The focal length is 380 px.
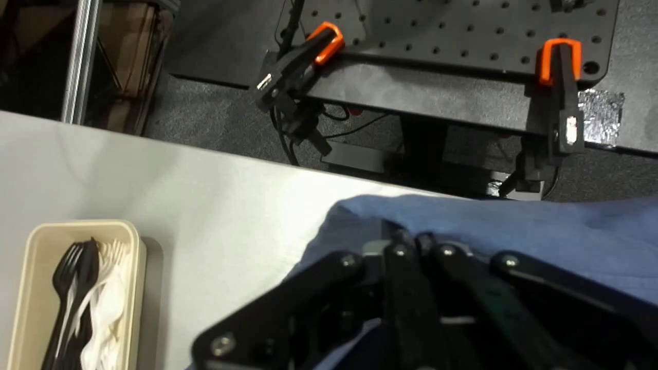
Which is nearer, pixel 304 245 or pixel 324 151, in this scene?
pixel 304 245

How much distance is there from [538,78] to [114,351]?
50.5 centimetres

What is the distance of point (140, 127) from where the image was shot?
58.74 inches

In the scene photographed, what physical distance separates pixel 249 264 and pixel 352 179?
0.150 m

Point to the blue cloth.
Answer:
(519, 220)

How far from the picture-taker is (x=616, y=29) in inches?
12.54

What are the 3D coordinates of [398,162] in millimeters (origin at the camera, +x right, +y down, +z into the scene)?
(191, -67, 1060)

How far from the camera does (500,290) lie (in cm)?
9.9

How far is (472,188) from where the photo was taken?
3.305 feet

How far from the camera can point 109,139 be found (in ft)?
1.674

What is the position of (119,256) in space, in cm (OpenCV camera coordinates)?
(-25.5, 8.4, 45.6)

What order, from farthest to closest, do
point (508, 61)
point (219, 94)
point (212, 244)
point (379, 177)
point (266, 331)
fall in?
point (219, 94), point (379, 177), point (212, 244), point (508, 61), point (266, 331)

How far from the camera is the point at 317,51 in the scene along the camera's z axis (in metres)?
0.362

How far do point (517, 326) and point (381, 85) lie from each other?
1.010 ft

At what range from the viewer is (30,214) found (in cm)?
51.7

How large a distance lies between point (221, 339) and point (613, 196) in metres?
1.135

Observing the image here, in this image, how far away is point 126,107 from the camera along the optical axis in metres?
1.505

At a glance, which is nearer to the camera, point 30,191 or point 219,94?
point 30,191
